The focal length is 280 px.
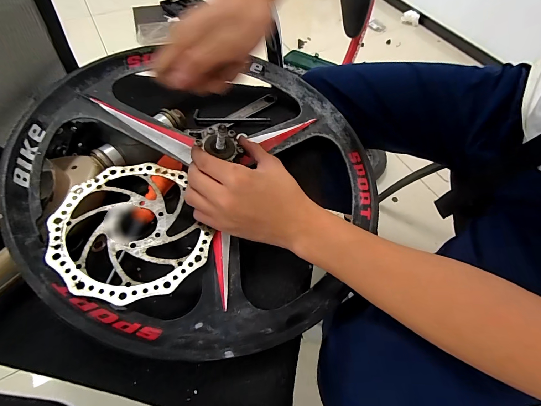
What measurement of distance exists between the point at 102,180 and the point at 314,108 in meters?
0.308

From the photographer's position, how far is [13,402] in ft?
0.379

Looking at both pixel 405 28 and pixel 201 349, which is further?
pixel 405 28

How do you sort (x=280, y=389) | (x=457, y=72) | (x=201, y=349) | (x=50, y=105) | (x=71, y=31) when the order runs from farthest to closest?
(x=71, y=31)
(x=457, y=72)
(x=50, y=105)
(x=280, y=389)
(x=201, y=349)

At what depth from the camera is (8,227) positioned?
24.3cm

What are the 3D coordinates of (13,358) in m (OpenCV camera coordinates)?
(-0.254, 0.154, 0.276)

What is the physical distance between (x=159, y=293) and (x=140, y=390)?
0.311 ft

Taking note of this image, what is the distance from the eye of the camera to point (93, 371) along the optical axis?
0.849 ft

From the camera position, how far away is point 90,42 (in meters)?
1.513

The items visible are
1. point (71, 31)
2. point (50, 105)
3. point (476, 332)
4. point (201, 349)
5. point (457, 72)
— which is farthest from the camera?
point (71, 31)

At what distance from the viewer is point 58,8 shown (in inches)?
52.88

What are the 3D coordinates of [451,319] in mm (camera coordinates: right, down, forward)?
(139, 89, 217)

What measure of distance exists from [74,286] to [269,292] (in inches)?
7.10

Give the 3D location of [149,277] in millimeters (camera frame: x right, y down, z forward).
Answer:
(-134, 84, 312)

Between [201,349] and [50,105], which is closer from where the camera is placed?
[201,349]

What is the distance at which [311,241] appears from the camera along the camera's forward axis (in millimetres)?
265

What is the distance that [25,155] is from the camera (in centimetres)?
28.6

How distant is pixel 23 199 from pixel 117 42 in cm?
172.0

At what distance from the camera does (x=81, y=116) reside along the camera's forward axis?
12.88 inches

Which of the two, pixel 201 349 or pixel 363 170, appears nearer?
pixel 201 349

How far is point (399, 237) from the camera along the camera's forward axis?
0.872 metres

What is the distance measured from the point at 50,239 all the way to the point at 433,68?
56.4 cm

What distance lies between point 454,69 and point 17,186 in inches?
23.32
